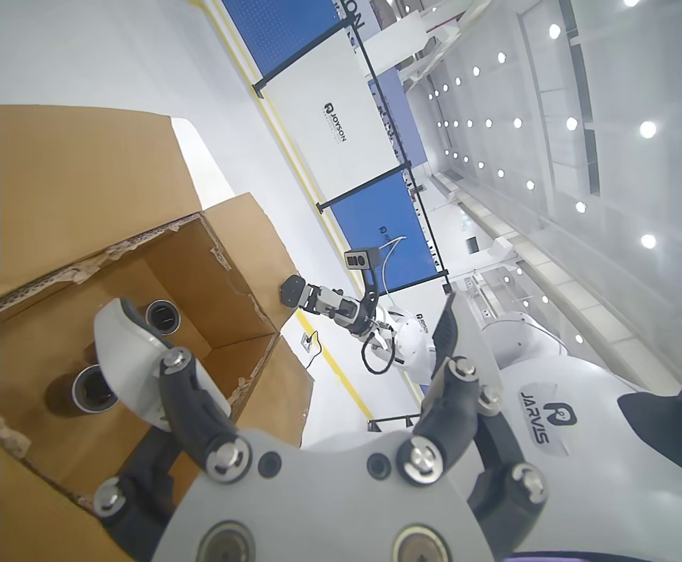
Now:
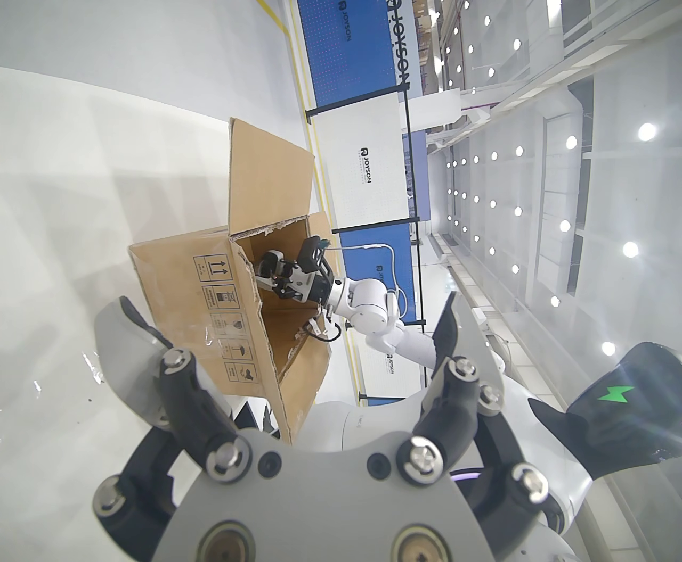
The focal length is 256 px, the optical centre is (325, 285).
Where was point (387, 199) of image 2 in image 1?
[370, 153]
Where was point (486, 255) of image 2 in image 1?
[495, 179]
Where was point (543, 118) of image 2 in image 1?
[516, 15]
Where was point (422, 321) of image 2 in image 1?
[443, 272]
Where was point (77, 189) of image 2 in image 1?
out of view
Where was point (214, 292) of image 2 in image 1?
out of view
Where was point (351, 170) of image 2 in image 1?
[321, 133]
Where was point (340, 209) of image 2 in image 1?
[323, 180]
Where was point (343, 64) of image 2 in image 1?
[275, 18]
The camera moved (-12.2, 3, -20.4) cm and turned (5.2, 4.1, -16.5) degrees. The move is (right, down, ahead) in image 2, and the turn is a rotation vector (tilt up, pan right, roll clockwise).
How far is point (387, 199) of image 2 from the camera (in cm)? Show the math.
Same point in image 1: (370, 153)
Lens distortion: small
With the camera's turn undone = (370, 153) rotated by (-5.2, -4.1, 16.5) degrees = (381, 197)
Parallax in x = 381 - 387 = -6 px, too small to triangulate
Estimated depth ≈ 305.6 cm
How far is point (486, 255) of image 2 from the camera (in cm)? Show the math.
Same point in image 1: (495, 179)
Lens distortion: small
With the camera's turn undone = (495, 179) rotated by (-5.2, -4.1, 16.5) degrees = (484, 255)
Parallax in x = 484 - 486 = -2 px, too small to triangulate
Estimated depth ≈ 677.8 cm
